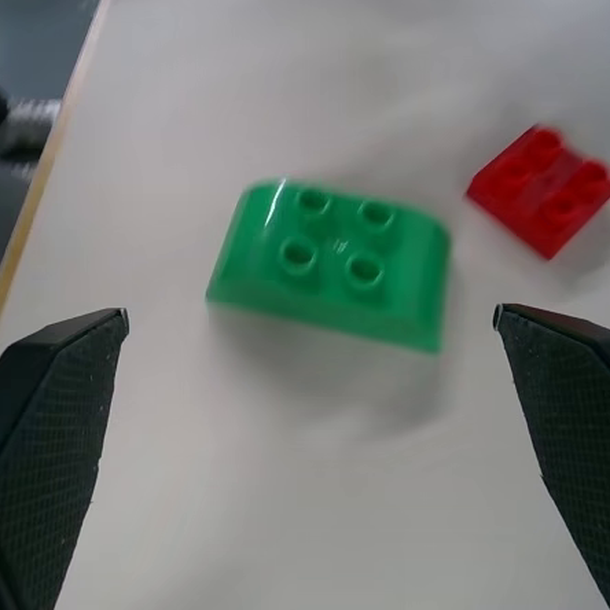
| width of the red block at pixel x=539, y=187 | 1.3 inches |
